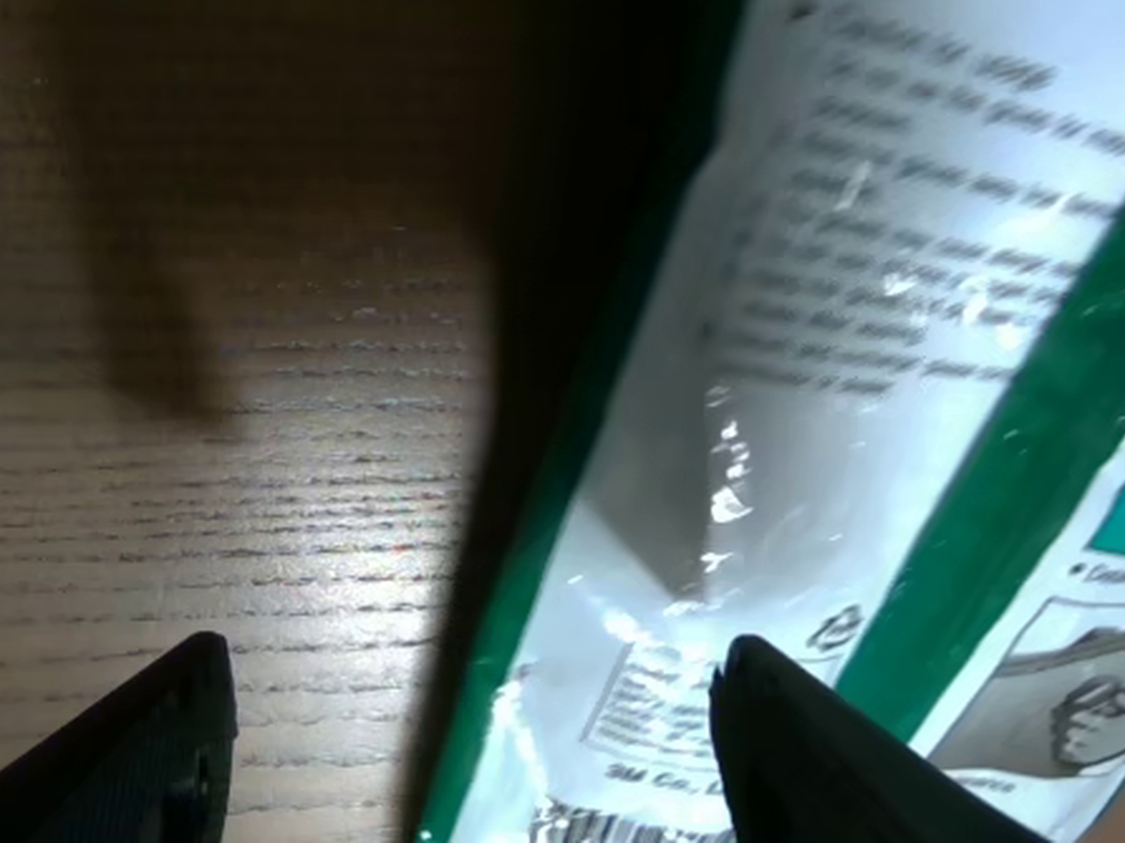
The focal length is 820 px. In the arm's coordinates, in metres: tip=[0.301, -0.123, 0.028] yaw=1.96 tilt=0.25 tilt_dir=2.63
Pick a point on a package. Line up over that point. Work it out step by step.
Package: pixel (906, 465)
Spot straight below the gripper: (411, 525)
Offset right in the image ≈ 0.058 m
Offset up in the image ≈ 0.022 m
Image right, in the arm's axes = (cos(yaw), sin(yaw)) = (cos(1.96), sin(1.96)) = (-0.379, 0.925)
Image up, in the arm's axes = (-sin(yaw), cos(yaw)) = (-0.925, -0.379)
Move = offset right × image right + offset up × image up = 0.058 × (-0.379, 0.925) + 0.022 × (-0.925, -0.379) = (-0.042, 0.045) m
New position = tip + move = (0.301, -0.123) + (-0.042, 0.045) = (0.259, -0.078) m
Distance to move = √((-0.042)² + 0.045²) = 0.062 m
Lined up before the move (within 0.02 m)? 0.062 ≥ 0.02, so no
